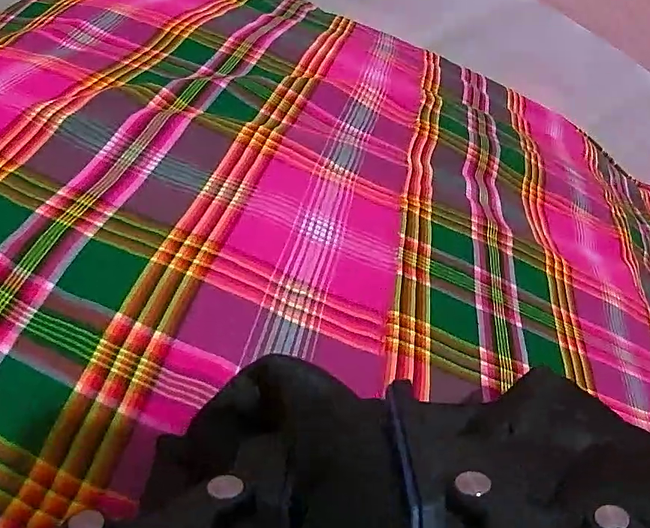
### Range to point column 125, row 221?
22.7 cm

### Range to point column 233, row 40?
41.0 cm

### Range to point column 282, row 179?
30.1 cm

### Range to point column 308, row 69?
42.0 cm

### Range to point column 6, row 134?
22.8 cm

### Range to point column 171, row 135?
29.0 cm

